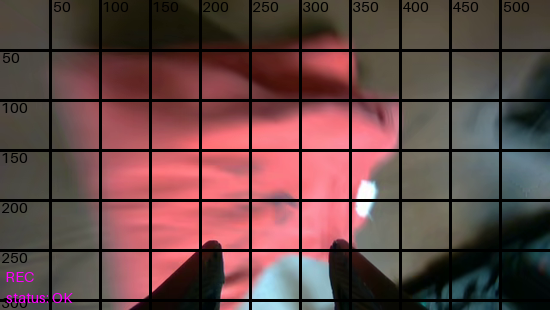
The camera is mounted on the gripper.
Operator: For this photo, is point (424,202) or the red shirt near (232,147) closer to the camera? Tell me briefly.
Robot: I'd say the red shirt near (232,147).
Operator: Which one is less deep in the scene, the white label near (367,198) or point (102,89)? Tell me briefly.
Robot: Closer: point (102,89)
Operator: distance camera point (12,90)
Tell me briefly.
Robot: Depth: 18.5 cm.
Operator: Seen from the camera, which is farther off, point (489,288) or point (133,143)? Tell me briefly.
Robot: It would be point (489,288).
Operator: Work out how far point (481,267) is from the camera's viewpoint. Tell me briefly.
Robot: Roughly 33.2 cm from the viewpoint.
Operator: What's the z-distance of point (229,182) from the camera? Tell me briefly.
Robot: 23.8 cm or so.
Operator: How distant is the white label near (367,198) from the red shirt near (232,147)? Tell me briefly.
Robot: About 15.2 cm.
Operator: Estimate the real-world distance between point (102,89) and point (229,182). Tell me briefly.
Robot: The distance is about 11.6 cm.
